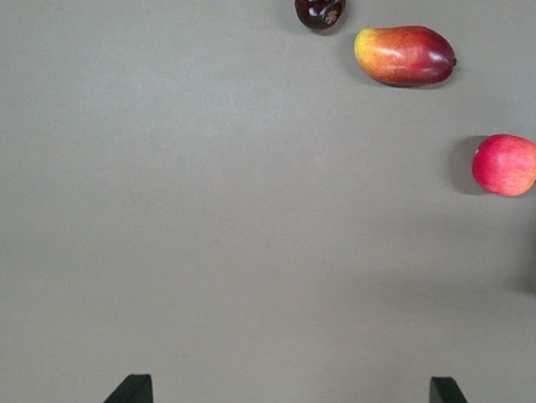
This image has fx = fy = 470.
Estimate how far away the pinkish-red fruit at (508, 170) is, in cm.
55.8
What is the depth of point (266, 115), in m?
0.620
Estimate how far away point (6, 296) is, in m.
0.680
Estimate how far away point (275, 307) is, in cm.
66.4
